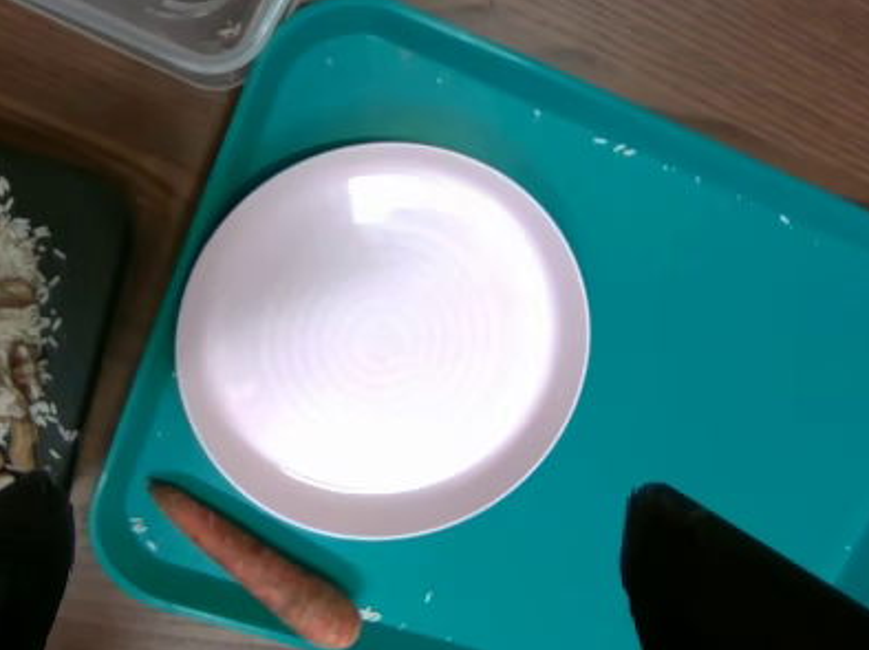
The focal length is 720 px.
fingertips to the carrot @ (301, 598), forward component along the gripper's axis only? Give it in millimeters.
164 mm
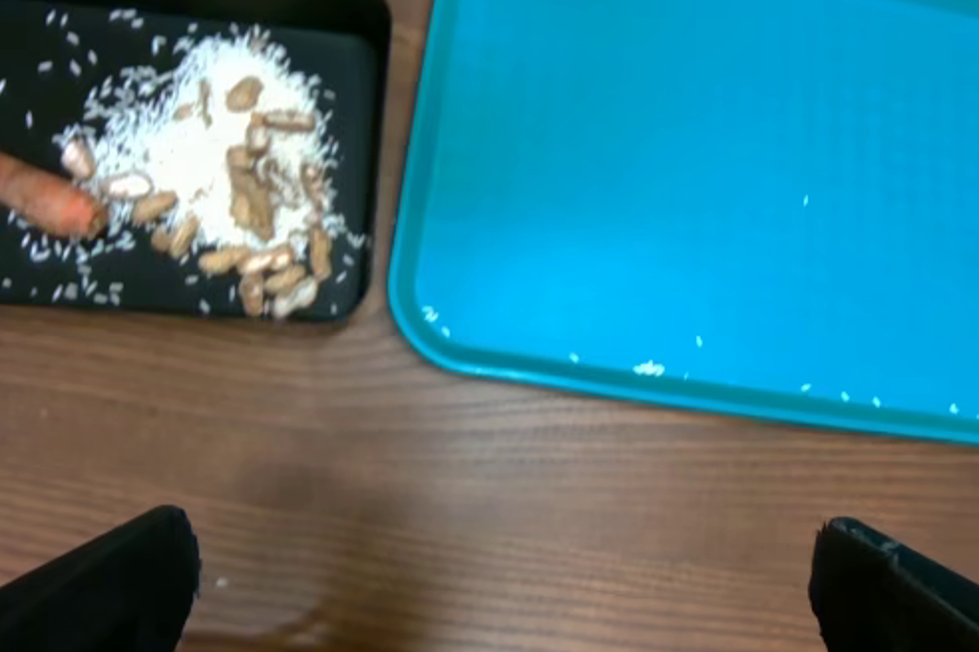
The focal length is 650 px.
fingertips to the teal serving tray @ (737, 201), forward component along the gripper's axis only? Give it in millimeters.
307 mm
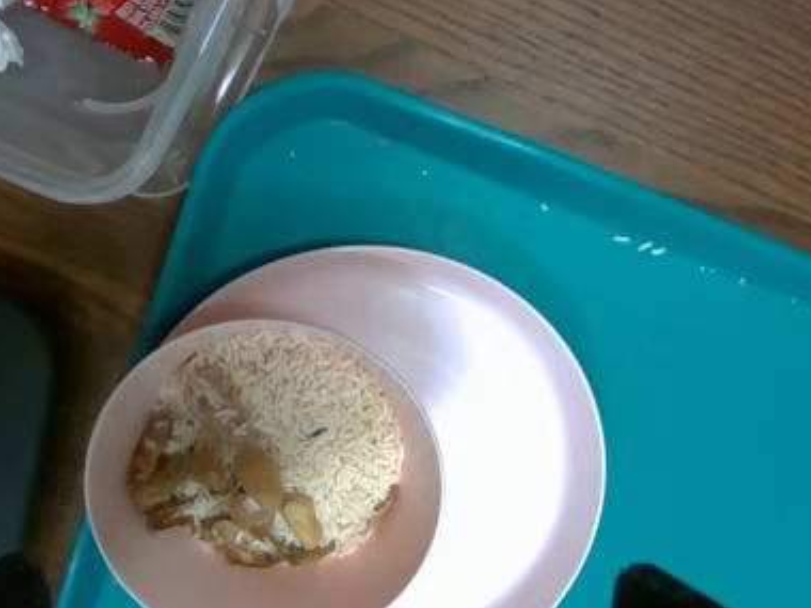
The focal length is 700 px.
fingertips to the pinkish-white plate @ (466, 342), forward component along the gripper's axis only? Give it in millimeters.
170 mm
